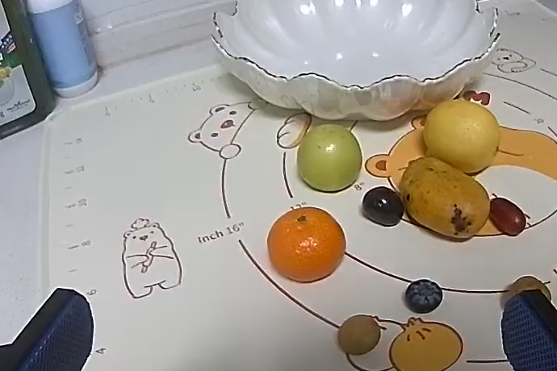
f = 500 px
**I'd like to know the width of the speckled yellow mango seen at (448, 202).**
About 0.043 m

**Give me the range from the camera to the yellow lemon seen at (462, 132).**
About 0.349 m

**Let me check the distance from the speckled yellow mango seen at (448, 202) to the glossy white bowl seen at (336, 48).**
About 0.298 m

